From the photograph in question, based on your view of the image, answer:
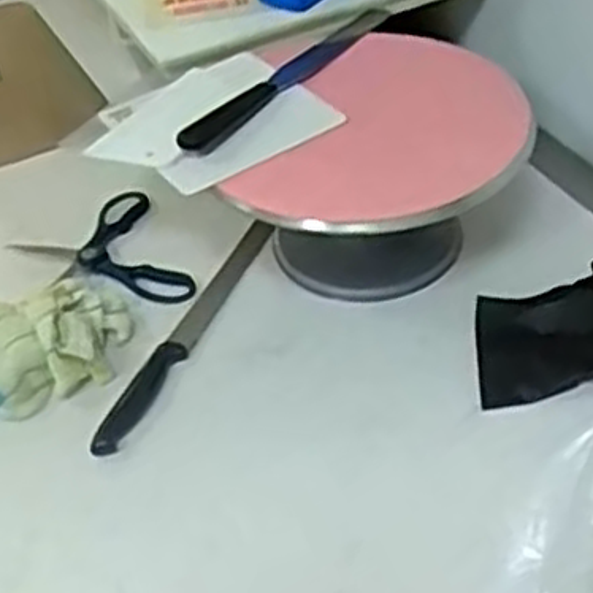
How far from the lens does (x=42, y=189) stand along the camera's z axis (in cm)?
106.0

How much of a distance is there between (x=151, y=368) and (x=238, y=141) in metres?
0.201

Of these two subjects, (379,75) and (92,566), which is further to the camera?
(379,75)

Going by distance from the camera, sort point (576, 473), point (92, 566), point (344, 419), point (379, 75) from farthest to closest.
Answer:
point (379, 75)
point (344, 419)
point (92, 566)
point (576, 473)

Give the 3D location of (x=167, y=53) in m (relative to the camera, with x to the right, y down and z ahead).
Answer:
(-0.123, -0.232, 0.960)

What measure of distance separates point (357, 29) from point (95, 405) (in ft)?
1.505

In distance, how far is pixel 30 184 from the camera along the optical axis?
1.080 m

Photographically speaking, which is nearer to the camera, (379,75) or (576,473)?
(576,473)

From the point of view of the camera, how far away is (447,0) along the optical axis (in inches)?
42.21

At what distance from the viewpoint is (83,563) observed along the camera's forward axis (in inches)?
28.68

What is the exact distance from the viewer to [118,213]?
1010 mm

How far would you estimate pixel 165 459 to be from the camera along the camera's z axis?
788 mm

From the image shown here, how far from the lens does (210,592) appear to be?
703 millimetres

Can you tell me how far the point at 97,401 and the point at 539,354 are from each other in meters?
0.364

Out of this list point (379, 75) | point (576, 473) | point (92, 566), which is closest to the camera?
point (576, 473)

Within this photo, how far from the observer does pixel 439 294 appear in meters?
0.895

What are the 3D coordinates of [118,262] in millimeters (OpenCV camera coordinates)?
(-167, -32, 957)

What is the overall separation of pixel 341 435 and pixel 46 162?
19.89 inches

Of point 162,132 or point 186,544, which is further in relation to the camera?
point 162,132

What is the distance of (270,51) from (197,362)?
0.306 metres

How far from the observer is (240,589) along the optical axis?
0.702m

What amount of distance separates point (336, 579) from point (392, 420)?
0.146 meters

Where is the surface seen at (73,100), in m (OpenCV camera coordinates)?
(-0.258, -0.227, 1.178)
